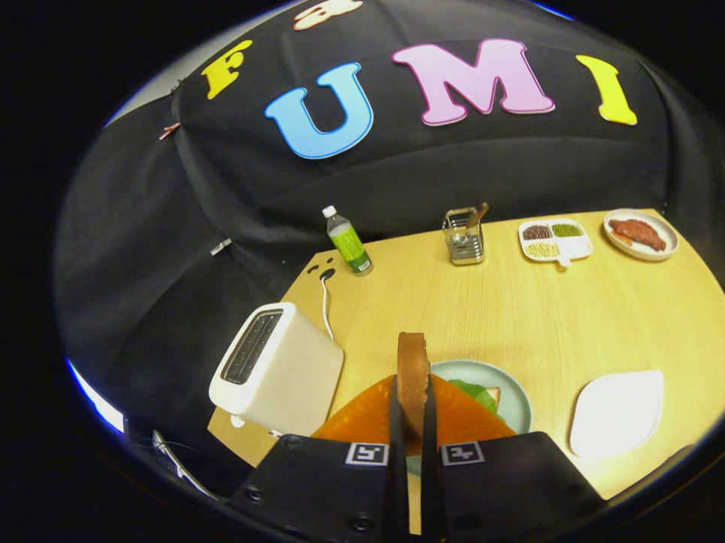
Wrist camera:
How far from the camera would you say the metal utensil holder at column 463, row 234 is, in centimetres?
=> Roughly 47.6 centimetres from the viewpoint.
Can you tell how far the pale green plate at column 514, row 389 is from the camera, in centimetres?
=> Estimated at 24.0 centimetres.
Work out how far the green-labelled bottle at column 350, row 241 is from the camera's viewpoint. (Unit: centimetres)
=> Somewhere near 62.3 centimetres.
Tell me the distance from the camera to the point at column 365, row 98. (Unit: centimetres)
=> Approximately 50.0 centimetres.
Is the white toaster at column 276, row 370 in excess of 40 centimetres from the lens? Answer yes or no.
=> No.
Depth of the point at column 535, row 332 from the viewer, in centimetres?
=> Roughly 30.0 centimetres from the viewpoint.
